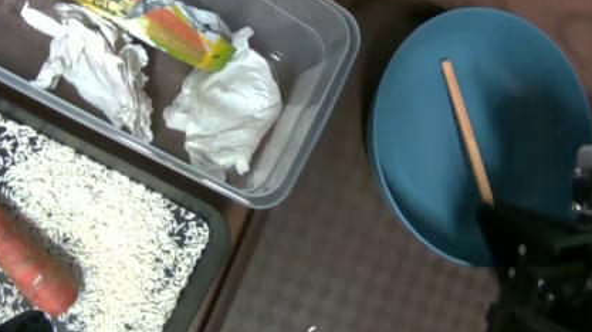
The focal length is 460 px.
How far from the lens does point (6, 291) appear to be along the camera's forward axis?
0.295 meters

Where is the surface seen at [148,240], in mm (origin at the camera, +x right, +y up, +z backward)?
(-107, -54, -326)

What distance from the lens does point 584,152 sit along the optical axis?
26.1 cm

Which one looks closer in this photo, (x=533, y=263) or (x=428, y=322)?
(x=533, y=263)

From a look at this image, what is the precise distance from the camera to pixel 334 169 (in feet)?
1.234

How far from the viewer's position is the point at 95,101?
306 mm

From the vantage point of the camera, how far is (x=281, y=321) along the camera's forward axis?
354mm

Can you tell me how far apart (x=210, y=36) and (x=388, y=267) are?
0.233 meters

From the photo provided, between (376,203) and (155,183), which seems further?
(376,203)

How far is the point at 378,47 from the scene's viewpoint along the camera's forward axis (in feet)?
1.298

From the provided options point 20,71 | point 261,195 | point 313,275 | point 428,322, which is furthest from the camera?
point 428,322

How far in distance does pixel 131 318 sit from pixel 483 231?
268 millimetres

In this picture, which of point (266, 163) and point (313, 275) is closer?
point (266, 163)

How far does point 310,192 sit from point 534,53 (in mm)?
222

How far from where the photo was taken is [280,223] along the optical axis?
1.175ft

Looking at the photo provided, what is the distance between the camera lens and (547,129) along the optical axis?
41.3 centimetres

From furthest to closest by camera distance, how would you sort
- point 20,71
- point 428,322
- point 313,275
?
point 428,322
point 313,275
point 20,71

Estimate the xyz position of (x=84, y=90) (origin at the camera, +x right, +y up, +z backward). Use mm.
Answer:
(-144, 52, -305)

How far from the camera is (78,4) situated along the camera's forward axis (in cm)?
30.9

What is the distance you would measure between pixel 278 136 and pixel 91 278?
0.164 m

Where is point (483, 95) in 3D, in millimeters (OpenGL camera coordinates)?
(165, 62, -418)

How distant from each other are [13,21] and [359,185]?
0.285 metres

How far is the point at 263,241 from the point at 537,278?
0.183 meters
